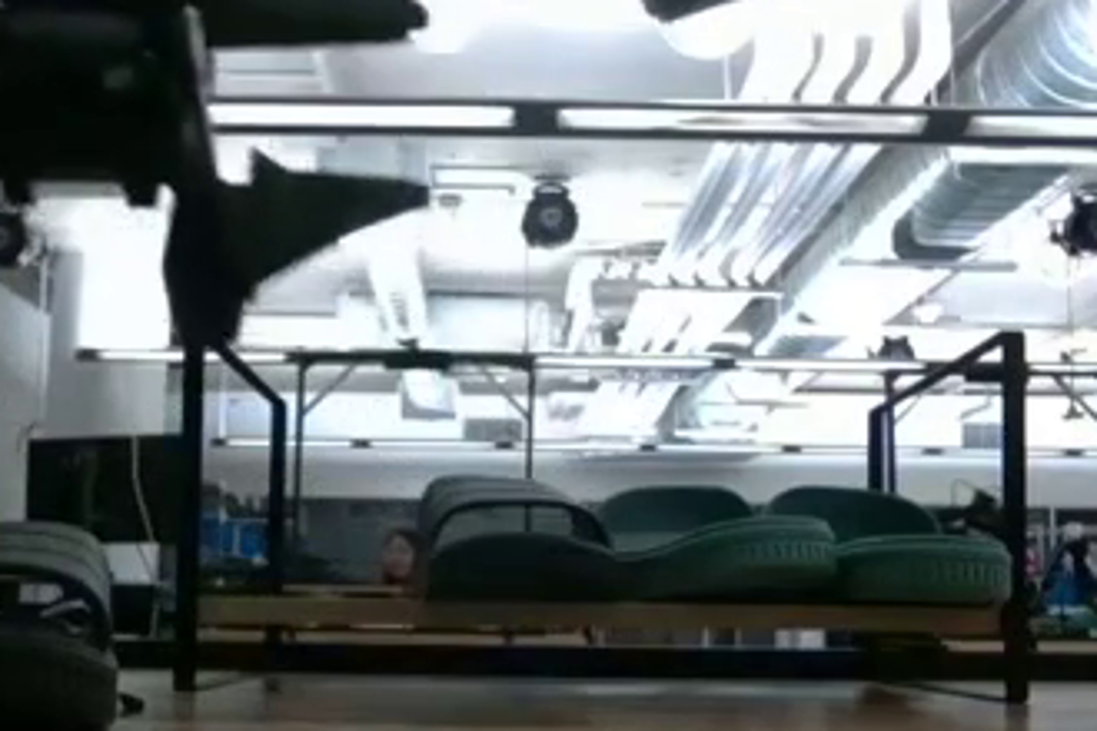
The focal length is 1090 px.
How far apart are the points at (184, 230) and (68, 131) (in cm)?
6.9
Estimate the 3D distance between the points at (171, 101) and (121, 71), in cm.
1.7
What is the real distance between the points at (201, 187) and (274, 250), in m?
0.037
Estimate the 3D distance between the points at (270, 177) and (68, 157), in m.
0.083
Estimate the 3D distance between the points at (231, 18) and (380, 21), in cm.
4.9
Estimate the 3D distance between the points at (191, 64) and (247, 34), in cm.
4.1
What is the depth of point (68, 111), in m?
0.351
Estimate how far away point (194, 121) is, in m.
0.380
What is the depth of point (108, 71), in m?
0.349
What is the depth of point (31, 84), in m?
0.347
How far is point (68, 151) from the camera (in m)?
0.359
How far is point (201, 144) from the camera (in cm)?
38.8
